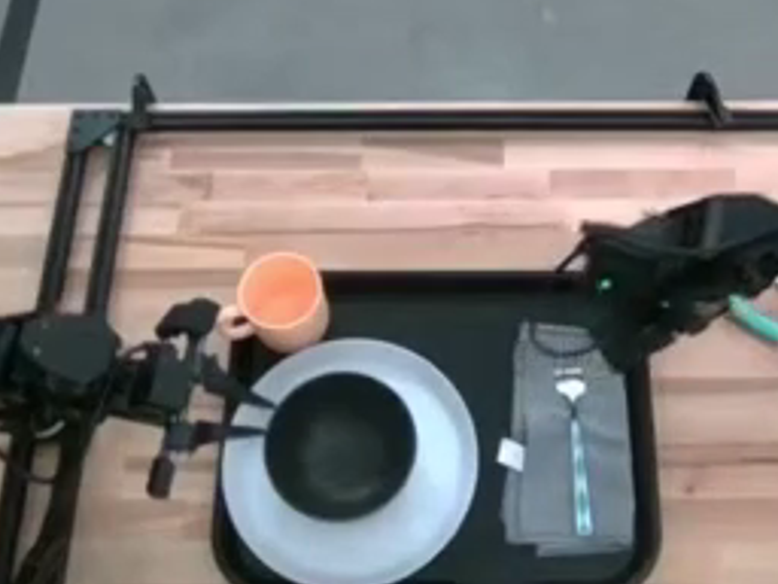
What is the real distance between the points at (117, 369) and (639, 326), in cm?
49.3
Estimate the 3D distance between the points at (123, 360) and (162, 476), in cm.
11.3
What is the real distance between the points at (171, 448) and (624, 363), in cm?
43.4
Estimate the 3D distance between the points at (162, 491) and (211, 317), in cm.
16.3
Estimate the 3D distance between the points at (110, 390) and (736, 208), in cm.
56.9
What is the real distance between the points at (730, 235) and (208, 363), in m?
0.492
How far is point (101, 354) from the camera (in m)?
0.810
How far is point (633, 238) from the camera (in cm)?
83.9
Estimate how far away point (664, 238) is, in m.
0.839
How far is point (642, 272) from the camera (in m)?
0.842
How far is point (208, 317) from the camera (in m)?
0.916
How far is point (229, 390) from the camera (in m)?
0.921
